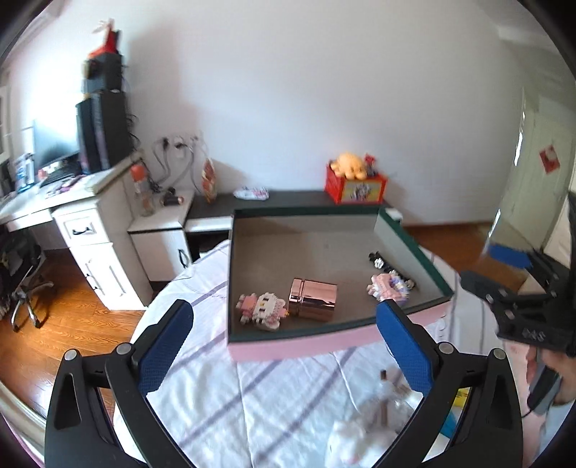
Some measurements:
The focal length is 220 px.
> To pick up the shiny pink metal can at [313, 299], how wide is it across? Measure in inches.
2.0 in.
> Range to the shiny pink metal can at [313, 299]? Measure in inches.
9.2 in.
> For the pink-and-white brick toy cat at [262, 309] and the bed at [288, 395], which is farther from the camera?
The pink-and-white brick toy cat.
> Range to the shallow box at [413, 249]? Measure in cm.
30.9 cm.
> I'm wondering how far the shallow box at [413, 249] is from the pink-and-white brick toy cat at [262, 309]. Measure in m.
0.249 m.
